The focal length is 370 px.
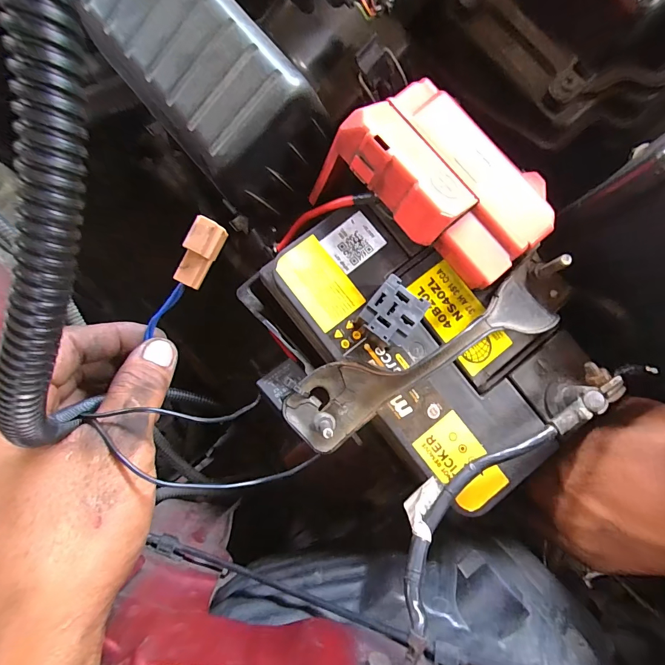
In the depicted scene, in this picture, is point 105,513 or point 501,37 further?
point 501,37

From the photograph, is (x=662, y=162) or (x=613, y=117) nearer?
(x=662, y=162)

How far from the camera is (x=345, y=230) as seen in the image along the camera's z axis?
0.719ft

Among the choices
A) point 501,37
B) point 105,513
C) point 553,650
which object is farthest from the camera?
point 501,37

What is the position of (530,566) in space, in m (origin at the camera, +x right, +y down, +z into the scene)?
(0.123, 0.145, 0.228)

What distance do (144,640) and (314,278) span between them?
194 mm

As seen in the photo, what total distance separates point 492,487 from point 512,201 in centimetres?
15.5

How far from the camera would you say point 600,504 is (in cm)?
19.5

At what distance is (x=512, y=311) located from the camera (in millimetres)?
204

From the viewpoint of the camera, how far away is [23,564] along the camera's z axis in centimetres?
11.5

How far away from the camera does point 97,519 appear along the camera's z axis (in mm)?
127

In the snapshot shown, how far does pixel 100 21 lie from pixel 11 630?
0.298 meters

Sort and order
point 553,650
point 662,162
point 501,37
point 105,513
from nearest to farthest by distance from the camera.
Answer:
point 105,513
point 662,162
point 553,650
point 501,37

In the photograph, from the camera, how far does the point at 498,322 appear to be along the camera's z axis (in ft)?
0.666

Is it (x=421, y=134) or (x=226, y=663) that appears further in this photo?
(x=421, y=134)

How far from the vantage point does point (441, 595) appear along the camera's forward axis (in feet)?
0.660

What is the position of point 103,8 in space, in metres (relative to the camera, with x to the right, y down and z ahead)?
(-0.136, -0.193, 0.220)

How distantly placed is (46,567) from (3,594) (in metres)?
0.011

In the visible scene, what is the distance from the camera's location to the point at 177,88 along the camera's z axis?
0.673ft

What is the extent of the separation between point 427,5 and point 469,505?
0.291 m

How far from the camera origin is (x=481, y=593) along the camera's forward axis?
0.643 feet

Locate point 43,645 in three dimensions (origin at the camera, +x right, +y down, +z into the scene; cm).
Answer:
(-8.8, 9.6, 11.3)

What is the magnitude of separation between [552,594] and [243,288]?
267 millimetres
